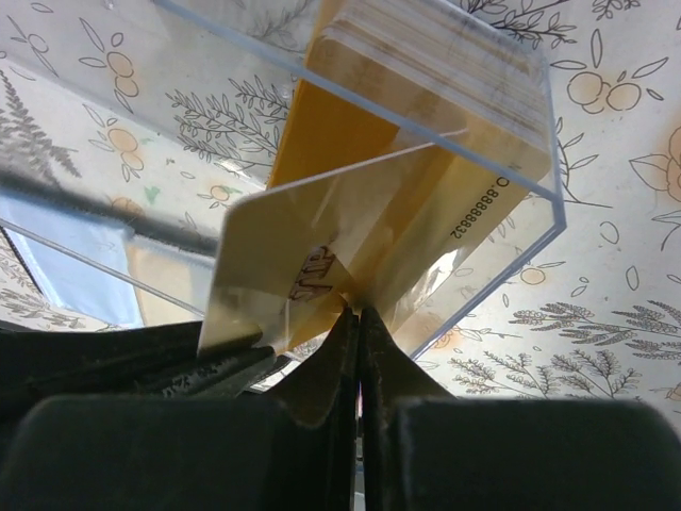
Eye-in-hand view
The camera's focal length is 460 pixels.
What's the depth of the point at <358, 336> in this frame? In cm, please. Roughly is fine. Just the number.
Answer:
12
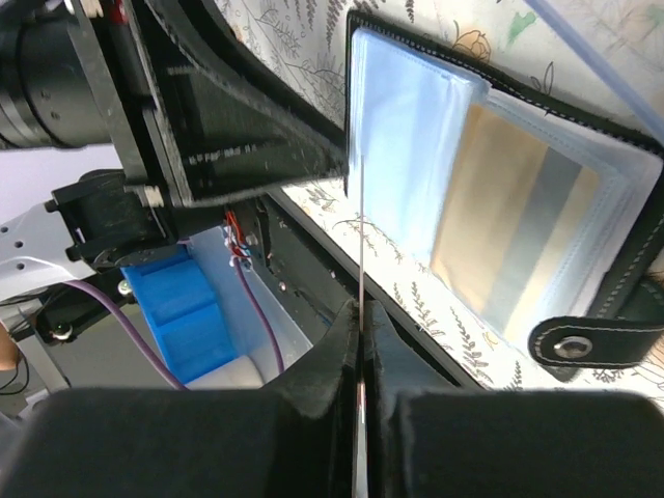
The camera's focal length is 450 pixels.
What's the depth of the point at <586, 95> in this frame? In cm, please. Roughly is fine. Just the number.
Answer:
13
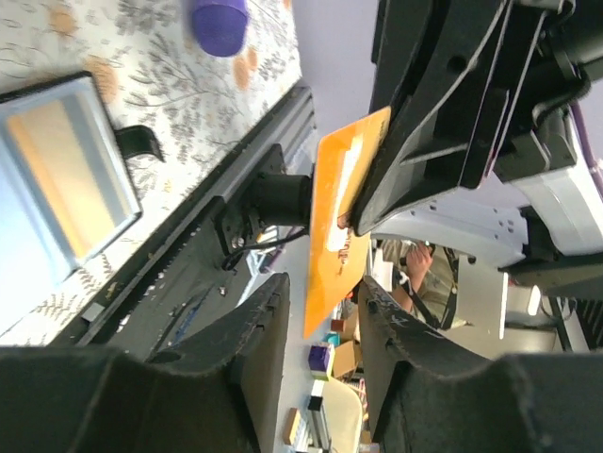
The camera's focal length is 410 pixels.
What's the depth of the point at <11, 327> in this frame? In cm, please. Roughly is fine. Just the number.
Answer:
22
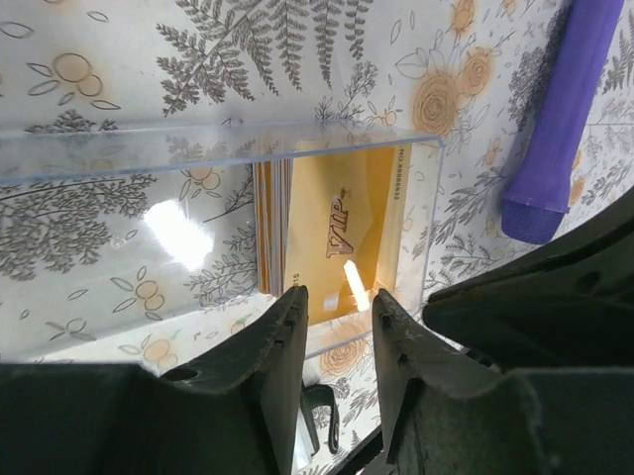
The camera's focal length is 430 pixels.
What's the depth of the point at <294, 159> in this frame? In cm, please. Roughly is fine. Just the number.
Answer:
17
